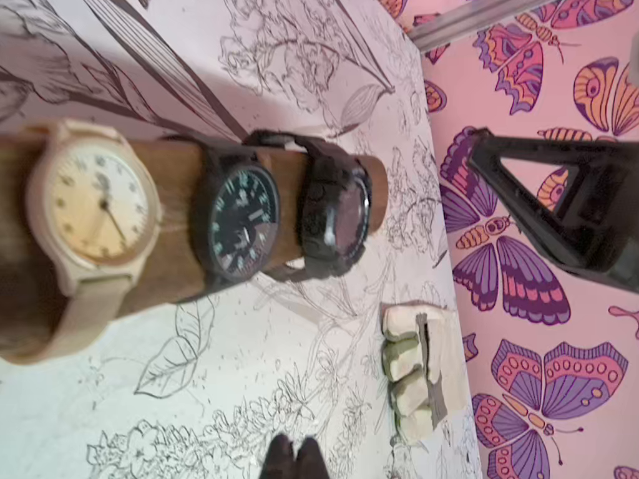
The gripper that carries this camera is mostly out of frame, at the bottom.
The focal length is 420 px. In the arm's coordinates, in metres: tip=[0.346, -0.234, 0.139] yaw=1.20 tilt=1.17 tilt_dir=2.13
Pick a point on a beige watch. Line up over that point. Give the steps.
Beige watch: at (95, 209)
Where the gripper would land: (29, 432)
Offset right in the picture: about -0.039 m, ignoring height (the point only appears right of the landing spot because of the viewpoint)
Offset up in the picture: about 0.053 m
Picture right, in the arm's axes = (cos(yaw), sin(yaw)) = (cos(1.20), sin(1.20)) = (0.362, 0.932)
Picture up, in the arm's axes = (-sin(yaw), cos(yaw)) = (-0.932, 0.362)
Move = offset right * picture right + offset up * picture up = -0.039 * (0.362, 0.932) + 0.053 * (-0.932, 0.362) = (-0.064, -0.017) m
Target = tip + move = (0.346, -0.234) + (-0.064, -0.017) = (0.282, -0.251) m
Length of the move = sqrt((-0.064)^2 + (-0.017)^2) = 0.066 m
Lined up before moving (within 0.02 m)? 0.066 >= 0.02, so no
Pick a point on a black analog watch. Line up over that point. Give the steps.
Black analog watch: at (243, 218)
Where the gripper would land: (29, 432)
Offset right in the picture: about 0.014 m
Offset up in the picture: about 0.068 m
Picture right, in the arm's axes = (cos(yaw), sin(yaw)) = (cos(1.20), sin(1.20)) = (0.362, 0.932)
Picture up, in the arm's axes = (-sin(yaw), cos(yaw)) = (-0.932, 0.362)
Move = offset right * picture right + offset up * picture up = 0.014 * (0.362, 0.932) + 0.068 * (-0.932, 0.362) = (-0.058, 0.038) m
Target = tip + move = (0.346, -0.234) + (-0.058, 0.038) = (0.288, -0.196) m
Length of the move = sqrt((-0.058)^2 + 0.038^2) = 0.069 m
Lined up before moving (within 0.02 m)? 0.069 >= 0.02, so no
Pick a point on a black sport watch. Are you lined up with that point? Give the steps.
Black sport watch: at (334, 216)
Where the gripper would land: (29, 432)
Offset right in the picture: about 0.063 m
Offset up in the picture: about 0.083 m
Picture right, in the arm's axes = (cos(yaw), sin(yaw)) = (cos(1.20), sin(1.20)) = (0.362, 0.932)
Picture up, in the arm's axes = (-sin(yaw), cos(yaw)) = (-0.932, 0.362)
Move = offset right * picture right + offset up * picture up = 0.063 * (0.362, 0.932) + 0.083 * (-0.932, 0.362) = (-0.055, 0.089) m
Target = tip + move = (0.346, -0.234) + (-0.055, 0.089) = (0.291, -0.145) m
Length of the move = sqrt((-0.055)^2 + 0.089^2) = 0.105 m
Lined up (within 0.02 m)? 0.105 >= 0.02, so no
